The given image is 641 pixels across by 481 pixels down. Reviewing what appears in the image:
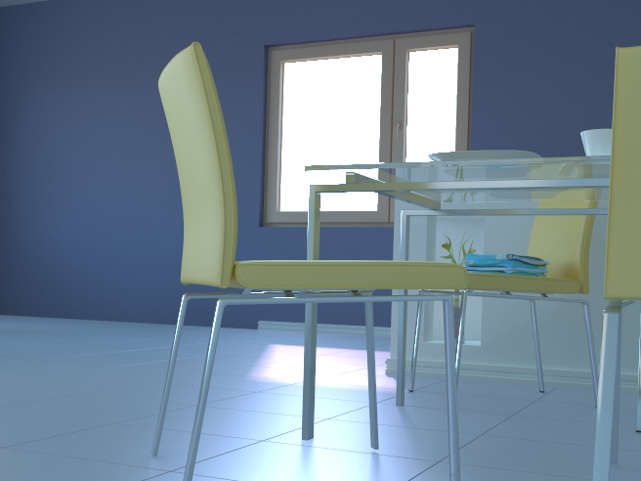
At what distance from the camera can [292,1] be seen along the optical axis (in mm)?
6018

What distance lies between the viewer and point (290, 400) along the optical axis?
8.12 ft

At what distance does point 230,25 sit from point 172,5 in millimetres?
530

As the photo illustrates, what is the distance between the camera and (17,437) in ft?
5.83

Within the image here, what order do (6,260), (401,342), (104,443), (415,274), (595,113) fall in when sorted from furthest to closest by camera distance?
1. (6,260)
2. (595,113)
3. (401,342)
4. (104,443)
5. (415,274)

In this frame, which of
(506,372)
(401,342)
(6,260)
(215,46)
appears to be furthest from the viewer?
(6,260)

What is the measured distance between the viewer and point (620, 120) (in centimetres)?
131

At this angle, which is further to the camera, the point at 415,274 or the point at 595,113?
the point at 595,113

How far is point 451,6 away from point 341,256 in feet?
5.68

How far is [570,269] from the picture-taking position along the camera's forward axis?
2.59m

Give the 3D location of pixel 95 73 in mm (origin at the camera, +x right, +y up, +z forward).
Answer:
(-1726, 1273, 6672)

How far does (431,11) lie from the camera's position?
5613mm

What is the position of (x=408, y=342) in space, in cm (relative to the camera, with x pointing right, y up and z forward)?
(33, -38, 326)

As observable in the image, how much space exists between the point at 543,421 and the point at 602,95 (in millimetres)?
3383

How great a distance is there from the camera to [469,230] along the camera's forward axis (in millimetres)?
3550

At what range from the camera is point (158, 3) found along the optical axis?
646 centimetres

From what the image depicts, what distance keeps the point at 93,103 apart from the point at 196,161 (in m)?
5.57

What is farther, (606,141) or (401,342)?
(401,342)

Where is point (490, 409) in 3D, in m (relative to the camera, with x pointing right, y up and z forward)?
(0.48, -0.47, 2.43)

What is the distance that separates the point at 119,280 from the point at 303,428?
4.85m

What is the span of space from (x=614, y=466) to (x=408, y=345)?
1.59 meters

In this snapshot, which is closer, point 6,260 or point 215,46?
point 215,46

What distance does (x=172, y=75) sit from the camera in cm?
141
